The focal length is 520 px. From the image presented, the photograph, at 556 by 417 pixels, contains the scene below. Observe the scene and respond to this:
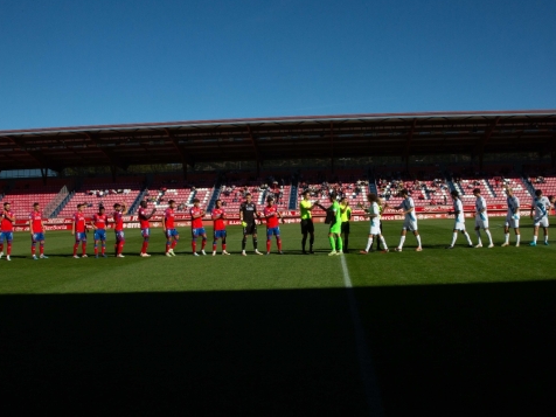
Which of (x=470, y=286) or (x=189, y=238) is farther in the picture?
(x=189, y=238)

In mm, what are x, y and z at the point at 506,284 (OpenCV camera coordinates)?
(3826, 1277, 8486)

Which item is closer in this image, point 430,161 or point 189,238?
point 189,238

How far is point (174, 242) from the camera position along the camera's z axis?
17933 millimetres

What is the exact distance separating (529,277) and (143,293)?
682 cm

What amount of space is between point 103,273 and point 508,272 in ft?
28.5

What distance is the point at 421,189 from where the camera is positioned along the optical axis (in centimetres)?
4471

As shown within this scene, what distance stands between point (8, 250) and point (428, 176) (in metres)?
38.1

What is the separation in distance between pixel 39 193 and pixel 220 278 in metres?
46.0

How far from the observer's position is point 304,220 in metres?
15.1

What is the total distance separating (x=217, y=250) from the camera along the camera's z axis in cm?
1738

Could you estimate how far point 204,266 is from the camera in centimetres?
1274

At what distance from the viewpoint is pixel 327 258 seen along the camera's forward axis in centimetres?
1352

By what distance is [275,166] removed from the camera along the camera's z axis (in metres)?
50.6

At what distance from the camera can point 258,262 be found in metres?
13.3

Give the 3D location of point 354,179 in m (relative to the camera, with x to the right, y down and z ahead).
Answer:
(7.16, -2.73, 48.16)

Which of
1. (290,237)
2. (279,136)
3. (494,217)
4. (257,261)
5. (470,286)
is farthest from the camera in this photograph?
(279,136)

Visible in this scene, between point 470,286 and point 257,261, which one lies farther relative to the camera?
point 257,261

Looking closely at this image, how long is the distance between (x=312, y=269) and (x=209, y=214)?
102ft

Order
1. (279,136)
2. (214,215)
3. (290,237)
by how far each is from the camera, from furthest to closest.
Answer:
1. (279,136)
2. (290,237)
3. (214,215)

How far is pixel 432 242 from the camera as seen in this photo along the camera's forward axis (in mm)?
17463

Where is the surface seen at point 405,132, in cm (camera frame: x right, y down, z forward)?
(1098, -652, 4379)

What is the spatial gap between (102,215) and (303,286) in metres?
9.86
